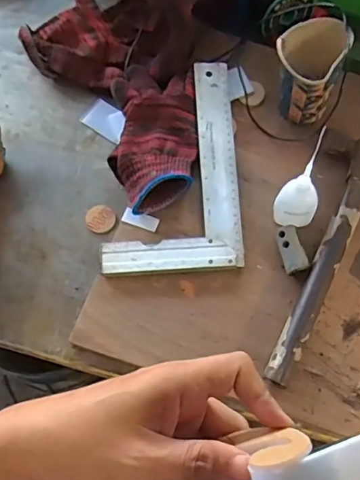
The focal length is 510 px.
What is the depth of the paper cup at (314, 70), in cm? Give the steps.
Edge pixels: (329, 17), (288, 121)
Real size ≈ 12.3 cm
Size in the image = √((329 − 288)² + (121 − 17)²) = 112 px
Distance from the camera = focal length × real size ÷ size in the image = 510 × 12.3 ÷ 112 = 56.0 cm
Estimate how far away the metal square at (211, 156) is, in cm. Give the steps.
Edge pixels: (196, 63), (196, 269)
Real size ≈ 23.3 cm
Size in the image = 269 − 63 = 206 px
Distance from the camera = focal length × real size ÷ size in the image = 510 × 23.3 ÷ 206 = 57.7 cm
